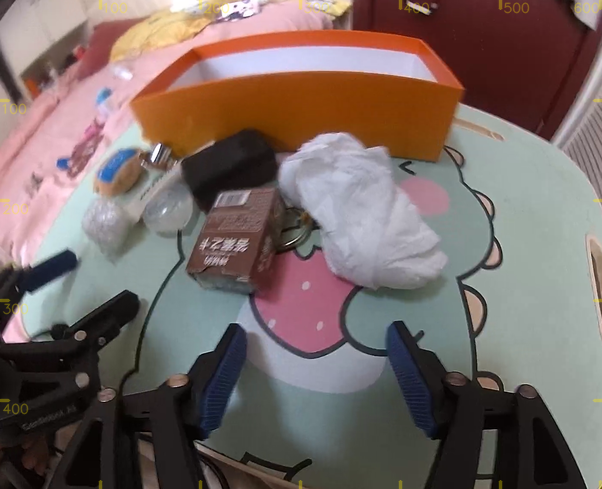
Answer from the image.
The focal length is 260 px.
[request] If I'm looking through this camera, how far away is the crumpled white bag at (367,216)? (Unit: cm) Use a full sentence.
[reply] The crumpled white bag at (367,216) has a depth from the camera of 11.3 centimeters.
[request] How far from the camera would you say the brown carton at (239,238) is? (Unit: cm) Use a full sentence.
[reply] From the viewpoint of this photo, the brown carton at (239,238) is 12.6 centimeters away.
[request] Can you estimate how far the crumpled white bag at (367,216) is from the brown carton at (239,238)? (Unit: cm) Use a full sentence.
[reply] The 3D distance between the brown carton at (239,238) and the crumpled white bag at (367,216) comes to 6.1 centimeters.
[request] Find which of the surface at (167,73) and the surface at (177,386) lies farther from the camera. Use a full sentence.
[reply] Between the surface at (167,73) and the surface at (177,386), the one lying at greater depth is the surface at (167,73).
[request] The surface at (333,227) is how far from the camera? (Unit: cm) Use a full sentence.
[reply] The camera is separated from the surface at (333,227) by 12.1 centimeters.
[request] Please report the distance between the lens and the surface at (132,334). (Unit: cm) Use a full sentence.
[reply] The surface at (132,334) sits 12.9 centimeters from the camera.
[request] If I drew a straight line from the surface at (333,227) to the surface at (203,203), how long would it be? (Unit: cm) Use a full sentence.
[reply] Between the surface at (333,227) and the surface at (203,203), the distance is 8.7 centimeters.
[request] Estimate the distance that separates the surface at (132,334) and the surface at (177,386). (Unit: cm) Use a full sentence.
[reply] The estimated distance from the surface at (177,386) to the surface at (132,334) is 8.8 centimeters.
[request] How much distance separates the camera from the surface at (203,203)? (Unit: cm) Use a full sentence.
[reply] The camera depth at the surface at (203,203) is 15.8 centimeters.
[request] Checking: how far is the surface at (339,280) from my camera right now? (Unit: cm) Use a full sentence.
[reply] The range from the camera to the surface at (339,280) is 13.8 centimeters.
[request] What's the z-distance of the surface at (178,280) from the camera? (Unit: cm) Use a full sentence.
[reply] Along the camera's viewing axis, the surface at (178,280) is 14.6 centimeters out.
